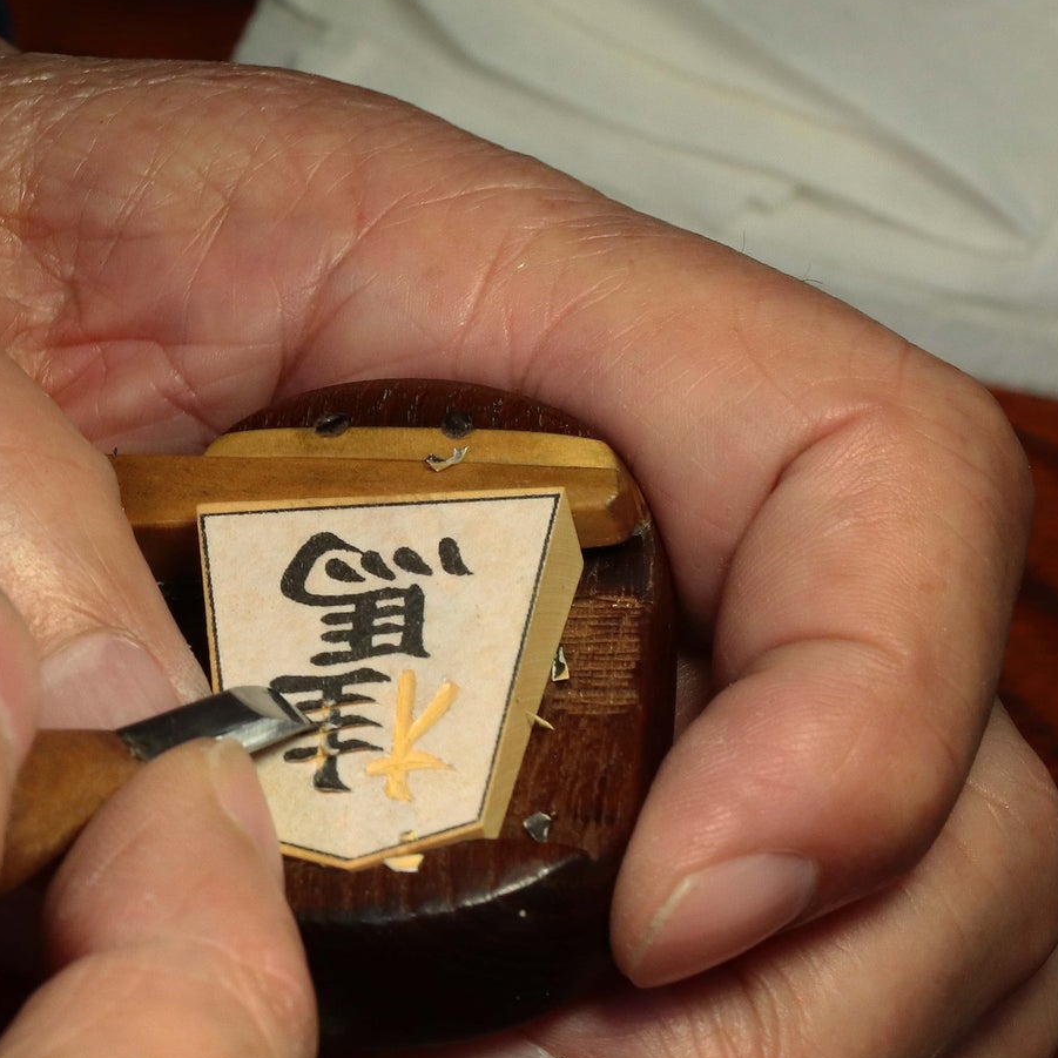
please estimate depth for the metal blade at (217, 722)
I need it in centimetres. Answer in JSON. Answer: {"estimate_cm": 20.5}
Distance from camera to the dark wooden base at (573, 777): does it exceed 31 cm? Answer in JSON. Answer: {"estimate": false}
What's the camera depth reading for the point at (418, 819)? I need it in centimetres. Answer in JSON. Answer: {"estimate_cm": 20.8}
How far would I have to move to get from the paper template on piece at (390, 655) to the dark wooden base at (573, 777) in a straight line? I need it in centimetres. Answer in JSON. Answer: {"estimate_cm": 1.8}
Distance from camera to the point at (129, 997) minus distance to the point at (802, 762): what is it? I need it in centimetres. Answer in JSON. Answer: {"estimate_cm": -3.8}
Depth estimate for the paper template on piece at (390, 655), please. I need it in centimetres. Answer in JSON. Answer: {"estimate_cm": 22.0}
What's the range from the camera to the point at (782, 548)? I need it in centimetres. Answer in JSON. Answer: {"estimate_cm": 23.8}
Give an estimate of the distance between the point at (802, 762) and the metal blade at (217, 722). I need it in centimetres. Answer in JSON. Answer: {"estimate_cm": 5.1}
